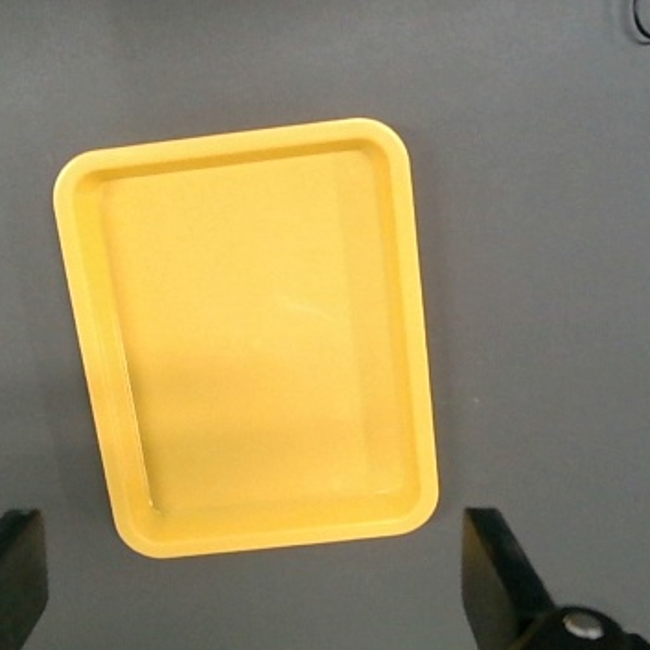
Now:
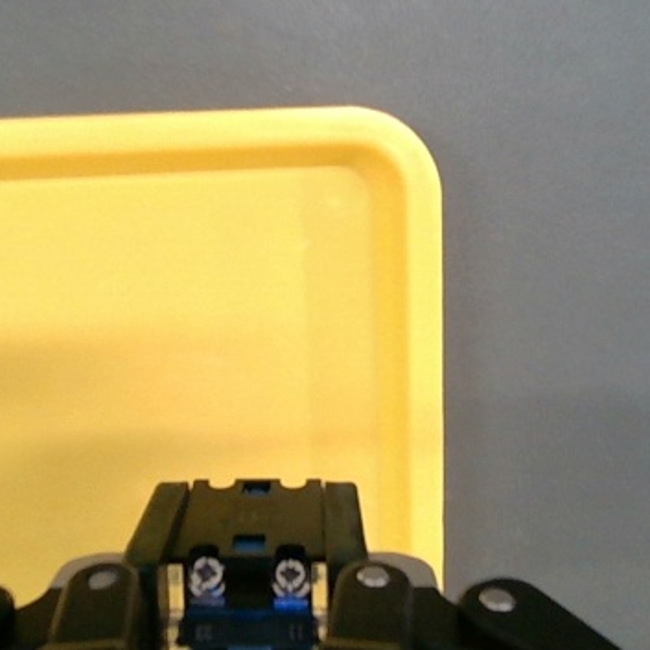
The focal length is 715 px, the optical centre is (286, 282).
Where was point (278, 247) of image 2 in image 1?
[324, 199]
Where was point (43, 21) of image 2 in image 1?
[187, 85]
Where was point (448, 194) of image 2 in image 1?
[420, 161]
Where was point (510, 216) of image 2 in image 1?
[458, 171]
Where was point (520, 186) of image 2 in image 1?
[462, 153]
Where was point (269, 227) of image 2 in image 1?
[318, 188]
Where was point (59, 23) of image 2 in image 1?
[196, 85]
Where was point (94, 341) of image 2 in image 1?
[225, 259]
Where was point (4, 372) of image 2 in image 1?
[177, 280]
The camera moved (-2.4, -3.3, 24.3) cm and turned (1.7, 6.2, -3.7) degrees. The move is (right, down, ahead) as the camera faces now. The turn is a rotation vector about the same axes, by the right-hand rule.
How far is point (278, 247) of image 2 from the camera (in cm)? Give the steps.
In image 1: (324, 199)
Lens distortion: small
Corrected for the turn = (324, 199) rotated by (-1.7, -6.2, 3.7) degrees = (251, 221)
Disparity in x = 251 - 278 = -27 px
Pixels from centre = 251 - 286 = -35 px
Depth = (focal length * move right - pixels from centre * move ahead) / disparity = (715 * (-2.4) - (-35) * 24.3) / (-27) = (-1716 - (-850.5)) / (-27) = -865.5 / (-27) = 32.1 cm
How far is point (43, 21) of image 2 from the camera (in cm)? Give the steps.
In image 1: (187, 85)
Lens distortion: small
Corrected for the turn = (187, 85) rotated by (-1.7, -6.2, 3.7) degrees = (120, 95)
Disparity in x = 120 - 43 = 77 px
Pixels from centre = 120 - 286 = -166 px
Depth = (focal length * move right - pixels from centre * move ahead) / disparity = (715 * (-2.4) - (-166) * 24.3) / 77 = (-1716 - (-4033.8)) / 77 = 2317.8 / 77 = 30.1 cm
